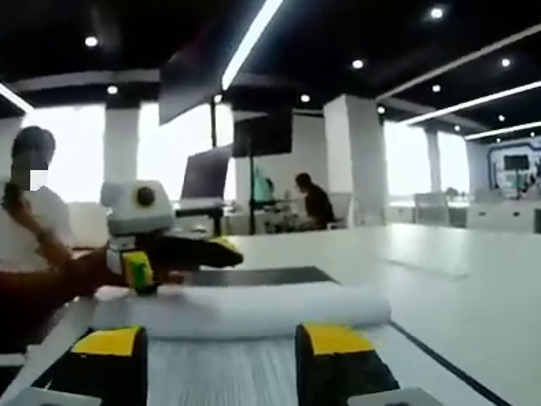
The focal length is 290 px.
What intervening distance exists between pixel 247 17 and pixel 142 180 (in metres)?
3.13

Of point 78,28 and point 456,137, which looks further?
point 456,137

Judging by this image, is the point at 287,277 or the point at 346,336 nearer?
the point at 346,336

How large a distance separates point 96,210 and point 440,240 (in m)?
4.66

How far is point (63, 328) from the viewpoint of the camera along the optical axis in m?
0.23

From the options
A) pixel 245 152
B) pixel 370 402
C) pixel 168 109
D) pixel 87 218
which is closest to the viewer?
pixel 370 402

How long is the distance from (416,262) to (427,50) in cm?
394.8

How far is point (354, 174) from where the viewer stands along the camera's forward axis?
444.9cm

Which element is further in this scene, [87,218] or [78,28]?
[87,218]

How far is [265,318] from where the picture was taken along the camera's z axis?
27.6cm

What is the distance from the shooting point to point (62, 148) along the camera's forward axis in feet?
12.68

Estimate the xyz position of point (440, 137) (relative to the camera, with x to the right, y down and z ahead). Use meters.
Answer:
(3.678, -1.321, 5.387)

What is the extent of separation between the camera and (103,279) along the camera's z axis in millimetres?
344

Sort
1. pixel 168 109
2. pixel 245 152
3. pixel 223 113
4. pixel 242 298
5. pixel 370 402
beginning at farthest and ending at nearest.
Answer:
pixel 223 113 → pixel 245 152 → pixel 168 109 → pixel 242 298 → pixel 370 402

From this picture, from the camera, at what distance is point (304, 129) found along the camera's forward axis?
5.09 meters

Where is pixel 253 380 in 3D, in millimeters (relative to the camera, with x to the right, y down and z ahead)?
(-8, 134, 192)

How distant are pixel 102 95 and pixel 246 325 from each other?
16.189ft

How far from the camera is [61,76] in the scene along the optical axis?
312.2 centimetres

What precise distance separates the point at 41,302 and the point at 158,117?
1.25 m

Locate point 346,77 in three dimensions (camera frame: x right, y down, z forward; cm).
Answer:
(126.0, -194.1, 420.8)

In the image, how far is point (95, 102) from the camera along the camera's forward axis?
4.02 m

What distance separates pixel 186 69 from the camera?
1184 millimetres

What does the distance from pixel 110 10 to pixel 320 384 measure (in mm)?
3374
